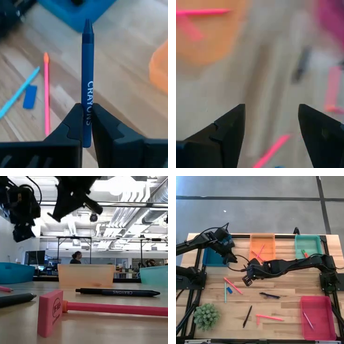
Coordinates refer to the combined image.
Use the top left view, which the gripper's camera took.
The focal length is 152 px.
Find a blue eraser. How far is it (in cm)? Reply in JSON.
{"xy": [29, 97], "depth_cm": 31.7}
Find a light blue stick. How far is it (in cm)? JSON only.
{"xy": [17, 93], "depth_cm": 32.5}
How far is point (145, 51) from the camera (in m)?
0.290
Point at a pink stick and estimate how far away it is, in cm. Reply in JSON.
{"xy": [46, 93], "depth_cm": 31.0}
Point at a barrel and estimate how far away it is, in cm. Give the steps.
Position in the image: (86, 105)
Edge pixels: (86, 147), (88, 18)
Size in pixels = sqrt((88 - 86)**2 + (147 - 18)**2) = 129 px
Actual size ~ 8.5 cm
Distance = focal length * actual size / size in pixels = 152 * 8.5 / 129 = 10.0 cm
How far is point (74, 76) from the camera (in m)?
0.311
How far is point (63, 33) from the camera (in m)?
0.352
